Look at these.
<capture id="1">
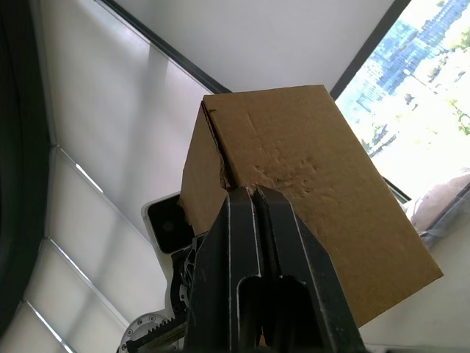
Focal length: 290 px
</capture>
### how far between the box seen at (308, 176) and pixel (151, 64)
That's roughly 99.2 centimeters.

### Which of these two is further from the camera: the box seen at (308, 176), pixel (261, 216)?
My answer is the box seen at (308, 176).

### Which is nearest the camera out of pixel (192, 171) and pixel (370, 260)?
Should be pixel (370, 260).

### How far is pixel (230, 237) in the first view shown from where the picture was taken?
I'd say 6.9 centimeters.

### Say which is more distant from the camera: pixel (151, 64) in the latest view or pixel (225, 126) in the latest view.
Pixel (151, 64) in the latest view is farther.

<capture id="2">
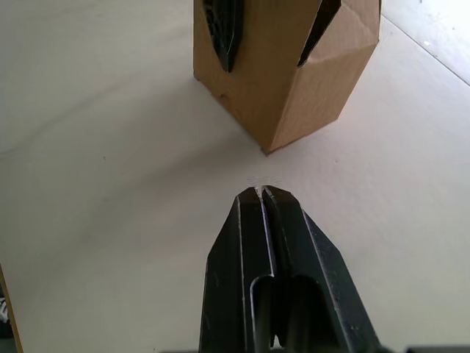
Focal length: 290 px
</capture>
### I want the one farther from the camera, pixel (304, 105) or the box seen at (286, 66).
Pixel (304, 105) sits farther back.

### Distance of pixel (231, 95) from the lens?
It's 19.2 centimeters away.

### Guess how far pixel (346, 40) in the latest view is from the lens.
Depth: 14.1 centimeters.

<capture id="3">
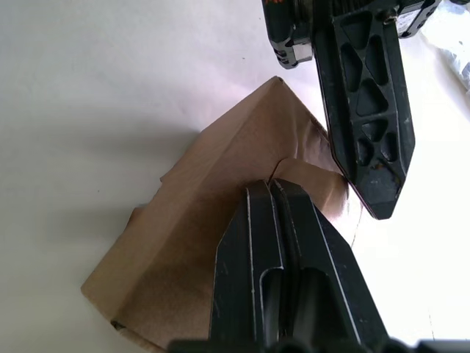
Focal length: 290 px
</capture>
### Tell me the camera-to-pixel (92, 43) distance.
The depth is 12.9 centimeters.

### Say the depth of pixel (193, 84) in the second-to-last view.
21.5 centimeters from the camera.

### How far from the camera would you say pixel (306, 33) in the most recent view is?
It's about 10.2 centimeters away.

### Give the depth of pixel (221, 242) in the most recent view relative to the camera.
Approximately 7.0 centimeters.

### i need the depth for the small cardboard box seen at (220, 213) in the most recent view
The small cardboard box seen at (220, 213) in the most recent view sits about 8.9 centimeters away.

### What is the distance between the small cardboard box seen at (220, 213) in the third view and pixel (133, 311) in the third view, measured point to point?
Estimated: 3.6 centimeters.

